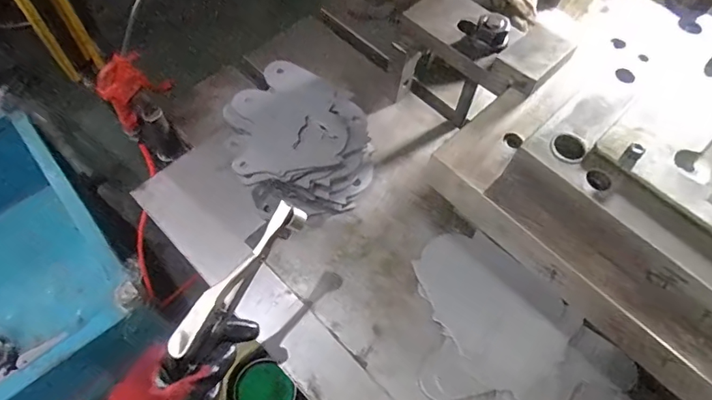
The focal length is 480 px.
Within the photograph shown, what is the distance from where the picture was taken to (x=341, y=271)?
1.854ft

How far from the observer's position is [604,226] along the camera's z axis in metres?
0.41

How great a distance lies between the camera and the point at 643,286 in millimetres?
409

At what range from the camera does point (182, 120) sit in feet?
2.25

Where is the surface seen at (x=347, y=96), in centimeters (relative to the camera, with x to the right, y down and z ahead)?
(-1.3, -13.7, 62.2)

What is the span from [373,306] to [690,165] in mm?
327

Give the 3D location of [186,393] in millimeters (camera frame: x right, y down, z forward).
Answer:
(-137, 156, 381)

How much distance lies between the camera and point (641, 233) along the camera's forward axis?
0.39 m

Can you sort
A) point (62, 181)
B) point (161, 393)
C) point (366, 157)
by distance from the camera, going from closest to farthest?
point (161, 393) → point (366, 157) → point (62, 181)

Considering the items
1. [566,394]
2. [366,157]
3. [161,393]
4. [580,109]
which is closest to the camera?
[161,393]

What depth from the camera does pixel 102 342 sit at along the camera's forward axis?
39.03 inches

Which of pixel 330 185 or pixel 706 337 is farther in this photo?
pixel 330 185

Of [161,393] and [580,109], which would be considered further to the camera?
[580,109]

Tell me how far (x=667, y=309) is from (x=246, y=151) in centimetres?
44.1

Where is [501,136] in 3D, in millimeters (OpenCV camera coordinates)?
(144, -64, 485)

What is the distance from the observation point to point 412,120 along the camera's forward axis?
68.6 cm

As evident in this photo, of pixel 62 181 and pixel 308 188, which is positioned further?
pixel 62 181

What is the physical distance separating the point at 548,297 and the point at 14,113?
1.49m

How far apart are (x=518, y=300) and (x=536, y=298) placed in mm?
20

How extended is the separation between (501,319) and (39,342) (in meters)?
1.25

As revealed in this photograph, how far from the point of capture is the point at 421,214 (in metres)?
0.60

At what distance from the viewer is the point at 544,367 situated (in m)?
0.51

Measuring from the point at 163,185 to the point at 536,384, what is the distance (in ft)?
1.60
